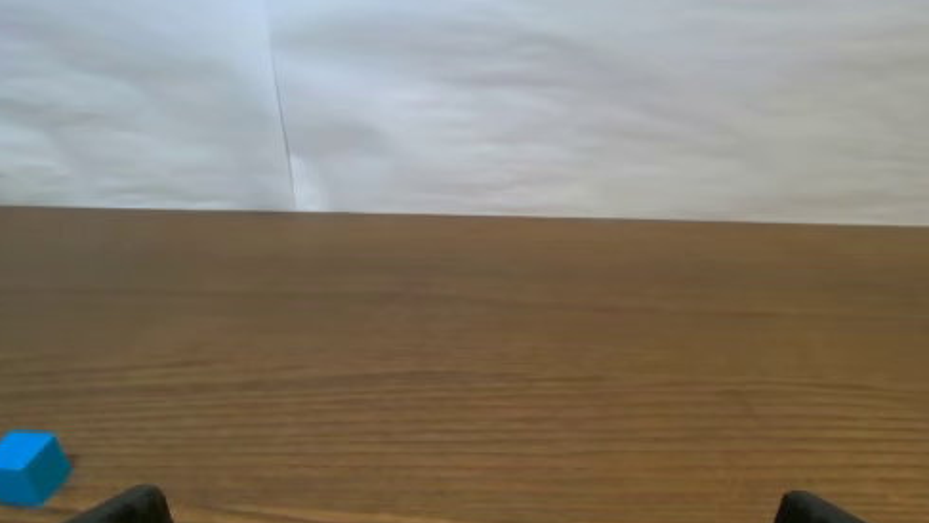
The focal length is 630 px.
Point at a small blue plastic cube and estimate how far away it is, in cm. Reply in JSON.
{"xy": [23, 466], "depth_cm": 31.1}
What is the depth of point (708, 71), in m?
0.544
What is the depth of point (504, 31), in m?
0.540
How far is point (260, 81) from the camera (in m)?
0.581
